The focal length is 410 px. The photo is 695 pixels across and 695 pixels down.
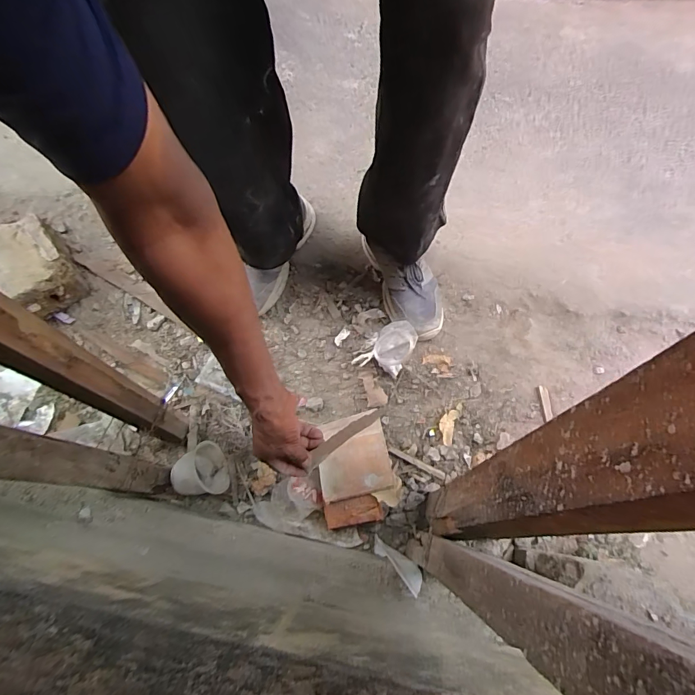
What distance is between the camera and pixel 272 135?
1.955 ft

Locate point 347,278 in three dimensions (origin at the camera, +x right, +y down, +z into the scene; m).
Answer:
(-0.001, -0.146, 0.859)

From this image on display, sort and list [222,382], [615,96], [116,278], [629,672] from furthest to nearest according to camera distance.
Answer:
[615,96], [116,278], [222,382], [629,672]

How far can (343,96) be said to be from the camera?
1.01 meters

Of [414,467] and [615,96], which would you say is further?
[615,96]

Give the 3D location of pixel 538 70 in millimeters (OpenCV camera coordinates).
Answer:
(497, -720, 1054)

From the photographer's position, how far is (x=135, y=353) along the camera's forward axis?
0.82 meters

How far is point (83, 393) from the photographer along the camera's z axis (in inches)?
21.35

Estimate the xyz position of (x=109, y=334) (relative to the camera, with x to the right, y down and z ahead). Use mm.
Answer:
(-489, -27, 833)

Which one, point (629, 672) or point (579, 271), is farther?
point (579, 271)

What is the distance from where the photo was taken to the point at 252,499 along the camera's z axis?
691mm

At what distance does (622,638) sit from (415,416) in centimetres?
56.8

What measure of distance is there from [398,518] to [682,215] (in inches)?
34.75

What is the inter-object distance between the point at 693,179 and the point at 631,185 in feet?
0.47

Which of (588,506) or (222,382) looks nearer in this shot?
(588,506)

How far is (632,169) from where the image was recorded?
93.7 centimetres

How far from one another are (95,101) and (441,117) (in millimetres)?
376

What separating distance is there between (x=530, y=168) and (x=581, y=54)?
0.43 meters

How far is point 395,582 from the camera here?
555 mm

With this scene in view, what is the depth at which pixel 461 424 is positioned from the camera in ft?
2.37

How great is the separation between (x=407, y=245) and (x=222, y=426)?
0.46 m

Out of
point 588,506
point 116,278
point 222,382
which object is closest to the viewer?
point 588,506

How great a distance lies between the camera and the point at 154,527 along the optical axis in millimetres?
600
